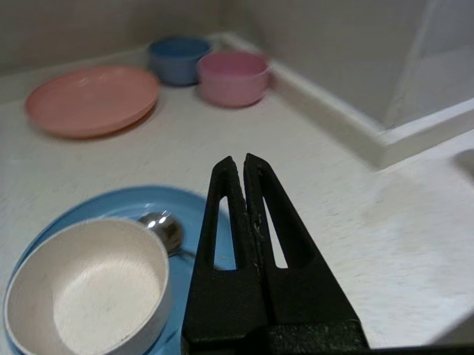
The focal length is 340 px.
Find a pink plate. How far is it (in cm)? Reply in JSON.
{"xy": [93, 100], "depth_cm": 56.2}
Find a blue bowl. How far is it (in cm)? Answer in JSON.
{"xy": [176, 59], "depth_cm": 58.5}
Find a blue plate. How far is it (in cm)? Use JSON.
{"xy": [122, 202], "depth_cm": 36.8}
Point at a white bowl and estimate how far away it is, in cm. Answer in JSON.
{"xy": [88, 289], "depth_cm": 29.6}
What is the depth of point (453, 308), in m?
0.301
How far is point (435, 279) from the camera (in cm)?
32.5
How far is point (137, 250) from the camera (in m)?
0.297
